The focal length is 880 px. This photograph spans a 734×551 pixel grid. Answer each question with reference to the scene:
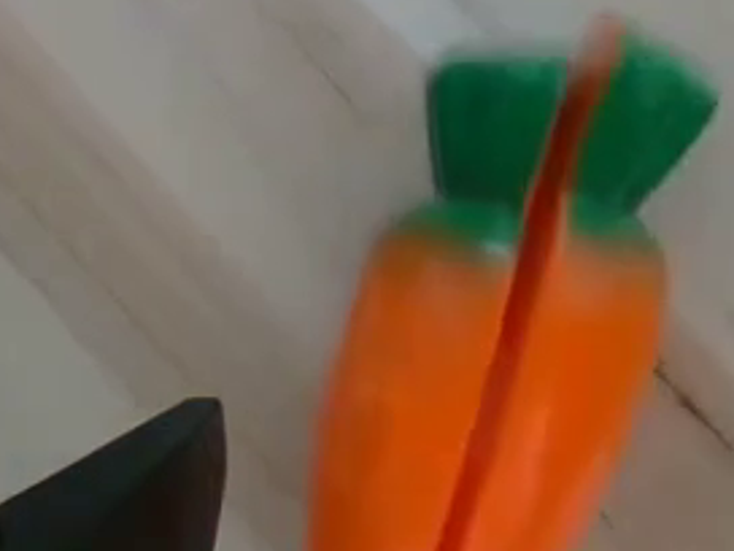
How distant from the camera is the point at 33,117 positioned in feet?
0.522

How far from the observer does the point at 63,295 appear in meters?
0.161

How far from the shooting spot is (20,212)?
0.528 feet

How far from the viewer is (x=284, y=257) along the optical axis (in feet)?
0.511

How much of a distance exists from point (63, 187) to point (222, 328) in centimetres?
3.8

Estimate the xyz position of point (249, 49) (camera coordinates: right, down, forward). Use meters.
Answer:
(-0.020, -0.039, 0.154)

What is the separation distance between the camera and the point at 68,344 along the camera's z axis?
0.531ft

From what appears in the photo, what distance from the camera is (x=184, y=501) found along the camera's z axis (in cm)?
9.2

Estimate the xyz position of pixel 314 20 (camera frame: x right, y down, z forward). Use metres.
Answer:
(-0.009, -0.044, 0.152)

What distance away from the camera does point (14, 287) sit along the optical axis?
16.2 centimetres

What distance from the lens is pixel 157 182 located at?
0.157 m

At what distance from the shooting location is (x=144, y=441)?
0.092m

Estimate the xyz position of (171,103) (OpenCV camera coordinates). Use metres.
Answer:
(-0.034, -0.030, 0.156)

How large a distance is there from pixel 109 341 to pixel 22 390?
1.9 cm
